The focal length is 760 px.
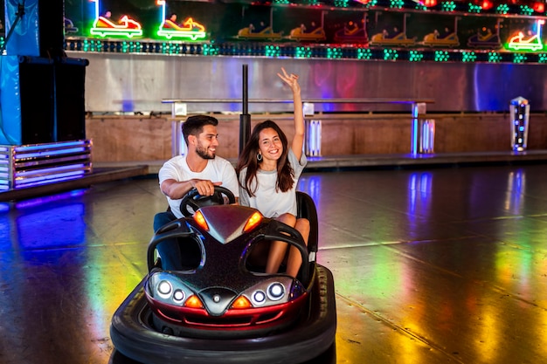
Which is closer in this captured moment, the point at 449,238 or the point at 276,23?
the point at 449,238

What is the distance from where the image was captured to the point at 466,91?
42.0ft

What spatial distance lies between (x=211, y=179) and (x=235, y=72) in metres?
8.00

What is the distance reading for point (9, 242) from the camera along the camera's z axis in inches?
208

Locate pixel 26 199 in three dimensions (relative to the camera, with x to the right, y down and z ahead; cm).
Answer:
(-236, 17, 729)

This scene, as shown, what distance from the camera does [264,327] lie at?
281cm

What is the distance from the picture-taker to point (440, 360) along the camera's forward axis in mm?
3008

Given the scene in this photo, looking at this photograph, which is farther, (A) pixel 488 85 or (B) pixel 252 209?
(A) pixel 488 85

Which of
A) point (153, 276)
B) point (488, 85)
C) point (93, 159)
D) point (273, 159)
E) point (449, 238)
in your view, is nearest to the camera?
point (153, 276)

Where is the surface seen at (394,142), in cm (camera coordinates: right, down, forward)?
(190, -62, 1198)

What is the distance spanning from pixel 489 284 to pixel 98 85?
306 inches

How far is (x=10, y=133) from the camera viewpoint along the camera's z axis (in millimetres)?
7410

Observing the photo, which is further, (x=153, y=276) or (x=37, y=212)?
(x=37, y=212)

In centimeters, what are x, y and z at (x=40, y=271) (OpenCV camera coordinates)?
(-136, 53, 446)

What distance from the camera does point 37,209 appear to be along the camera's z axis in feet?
21.9

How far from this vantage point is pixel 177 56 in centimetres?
1115

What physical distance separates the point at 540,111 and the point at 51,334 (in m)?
11.6

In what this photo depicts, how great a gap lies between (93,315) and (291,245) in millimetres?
1074

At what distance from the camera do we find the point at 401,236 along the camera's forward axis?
560 cm

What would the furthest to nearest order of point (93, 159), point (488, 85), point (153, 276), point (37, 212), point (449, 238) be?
point (488, 85) > point (93, 159) > point (37, 212) > point (449, 238) > point (153, 276)

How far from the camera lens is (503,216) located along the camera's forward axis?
258 inches

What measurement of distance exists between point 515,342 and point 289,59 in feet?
29.4

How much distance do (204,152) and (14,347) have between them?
121cm
